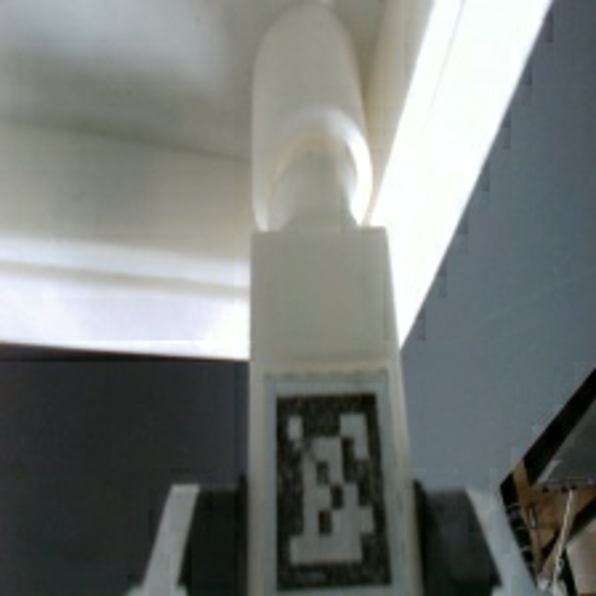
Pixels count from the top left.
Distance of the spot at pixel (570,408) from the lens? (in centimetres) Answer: approximately 87.5 centimetres
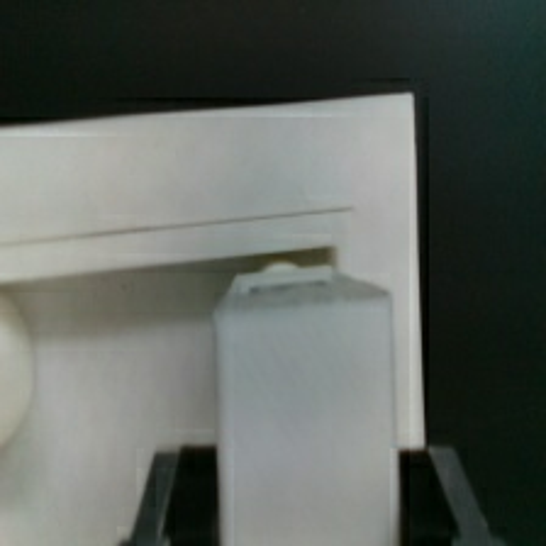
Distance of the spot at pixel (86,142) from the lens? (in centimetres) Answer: approximately 12.2 centimetres
